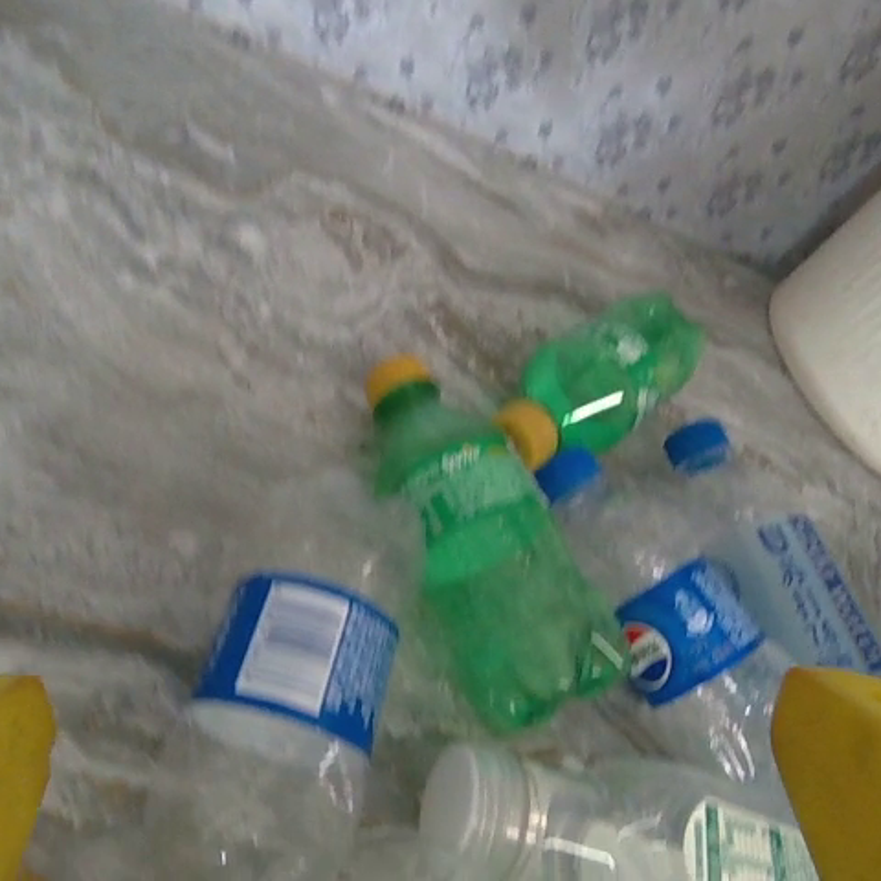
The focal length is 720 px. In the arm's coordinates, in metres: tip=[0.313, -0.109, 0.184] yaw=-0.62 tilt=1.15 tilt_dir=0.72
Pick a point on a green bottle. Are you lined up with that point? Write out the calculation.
Green bottle: at (533, 641)
Spot straight below the gripper: (188, 844)
Offset right in the picture ≈ 0.101 m
Offset up in the picture ≈ 0.066 m
Picture right, in the arm's axes = (cos(yaw), sin(yaw)) = (cos(-0.62), sin(-0.62)) = (0.814, -0.581)
Picture up, in the arm's axes = (-sin(yaw), cos(yaw)) = (0.581, 0.814)
Move = offset right · picture right + offset up · picture up = 0.101 · (0.814, -0.581) + 0.066 · (0.581, 0.814) = (0.121, -0.005) m
Goal = tip + move = (0.313, -0.109) + (0.121, -0.005) = (0.434, -0.114) m
Length of the move = √(0.121² + (-0.005)²) = 0.121 m
Lined up (within 0.02 m)? 0.121 ≥ 0.02, so no
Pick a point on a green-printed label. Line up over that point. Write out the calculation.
Green-printed label: at (472, 478)
Spot straight below the gripper: (188, 844)
Offset right in the picture ≈ 0.078 m
Offset up in the picture ≈ 0.123 m
Picture right, in the arm's axes = (cos(yaw), sin(yaw)) = (cos(-0.62), sin(-0.62)) = (0.814, -0.581)
Picture up, in the arm's axes = (-sin(yaw), cos(yaw)) = (0.581, 0.814)
Move = offset right · picture right + offset up · picture up = 0.078 · (0.814, -0.581) + 0.123 · (0.581, 0.814) = (0.135, 0.055) m
Goal = tip + move = (0.313, -0.109) + (0.135, 0.055) = (0.448, -0.054) m
Length of the move = √(0.135² + 0.055²) = 0.146 m
Lined up before moving (within 0.02 m)? 0.146 ≥ 0.02, so no
